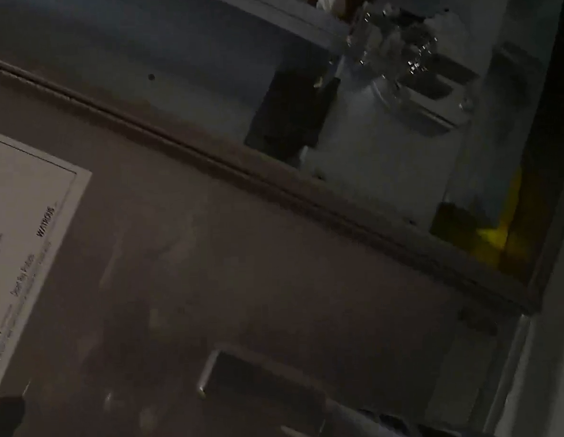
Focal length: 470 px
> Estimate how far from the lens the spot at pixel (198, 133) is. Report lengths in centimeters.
Approximately 29 cm
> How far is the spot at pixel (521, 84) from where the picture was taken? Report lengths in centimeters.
Approximately 36 cm
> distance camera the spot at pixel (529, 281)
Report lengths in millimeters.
Approximately 338 mm
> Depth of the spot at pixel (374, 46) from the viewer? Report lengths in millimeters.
Approximately 325 mm
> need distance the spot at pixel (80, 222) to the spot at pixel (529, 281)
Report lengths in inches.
Approximately 12 in
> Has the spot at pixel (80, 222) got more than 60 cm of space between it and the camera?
No
